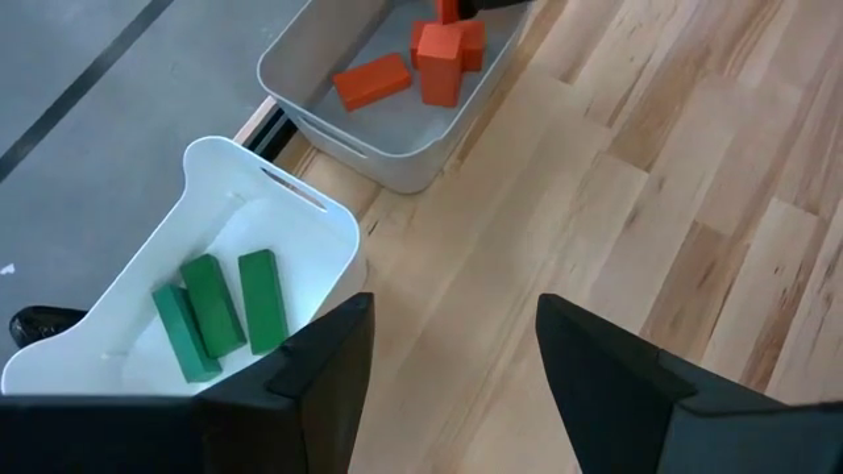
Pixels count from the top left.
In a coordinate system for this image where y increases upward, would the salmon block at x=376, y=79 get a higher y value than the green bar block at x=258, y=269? yes
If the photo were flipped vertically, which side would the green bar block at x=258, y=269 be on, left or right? left
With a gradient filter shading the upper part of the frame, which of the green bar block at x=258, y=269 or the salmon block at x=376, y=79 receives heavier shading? the salmon block
